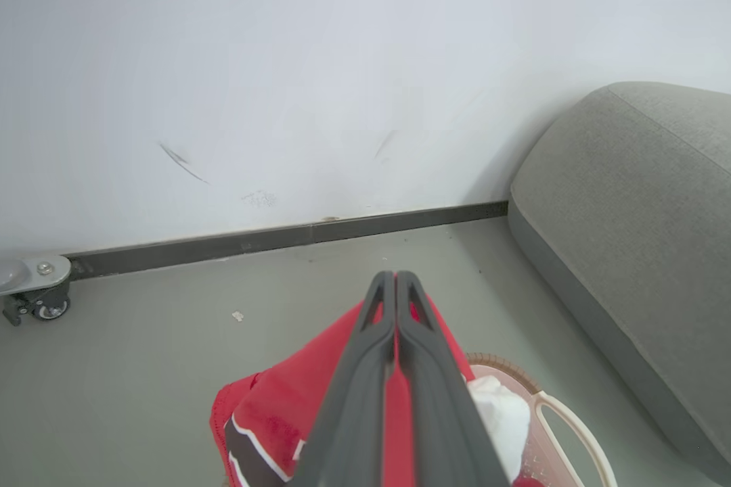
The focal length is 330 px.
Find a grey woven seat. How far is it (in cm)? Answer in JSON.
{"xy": [679, 237], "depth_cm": 38.2}
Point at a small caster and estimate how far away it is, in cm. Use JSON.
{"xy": [44, 307], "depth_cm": 36.9}
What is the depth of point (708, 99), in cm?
44.6
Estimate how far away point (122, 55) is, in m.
0.283
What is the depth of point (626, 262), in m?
0.439
